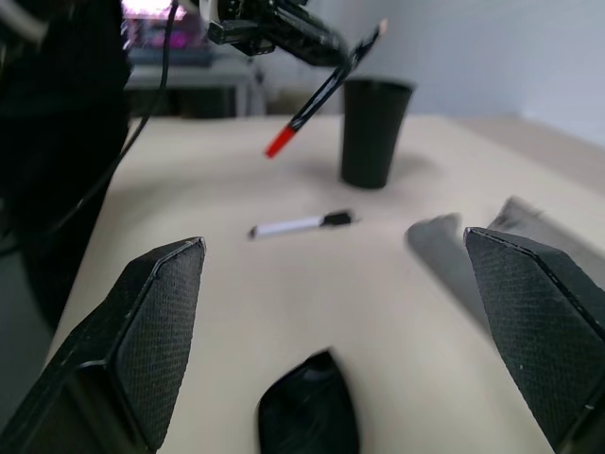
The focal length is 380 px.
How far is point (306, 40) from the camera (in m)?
0.29
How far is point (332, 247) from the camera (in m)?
0.34
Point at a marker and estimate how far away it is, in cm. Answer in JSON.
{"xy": [338, 218], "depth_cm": 37.1}
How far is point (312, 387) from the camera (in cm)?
19.5
